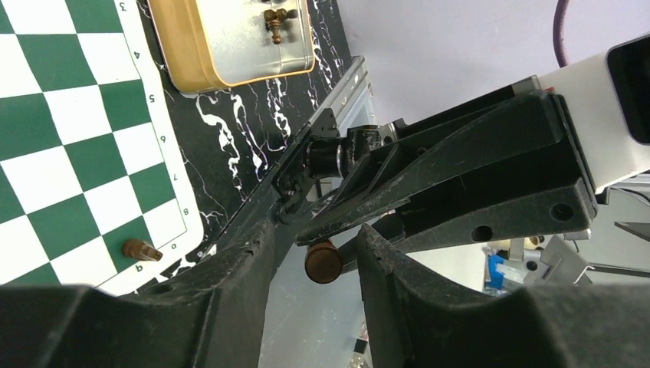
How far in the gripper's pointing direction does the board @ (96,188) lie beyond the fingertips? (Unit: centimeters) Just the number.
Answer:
8.1
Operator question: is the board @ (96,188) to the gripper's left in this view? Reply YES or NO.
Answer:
YES
